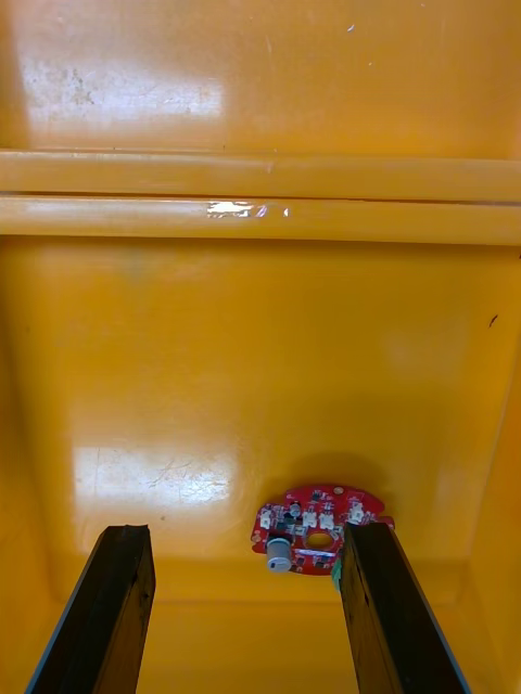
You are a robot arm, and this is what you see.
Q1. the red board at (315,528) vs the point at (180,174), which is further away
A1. the red board at (315,528)

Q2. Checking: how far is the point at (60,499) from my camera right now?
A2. around 0.286 m

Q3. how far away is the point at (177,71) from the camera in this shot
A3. around 0.205 m

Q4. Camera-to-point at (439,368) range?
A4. around 0.254 m

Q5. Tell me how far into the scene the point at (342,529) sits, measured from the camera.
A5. around 0.273 m

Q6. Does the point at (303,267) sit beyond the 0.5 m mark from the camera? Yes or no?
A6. no

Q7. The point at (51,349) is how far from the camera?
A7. around 0.251 m

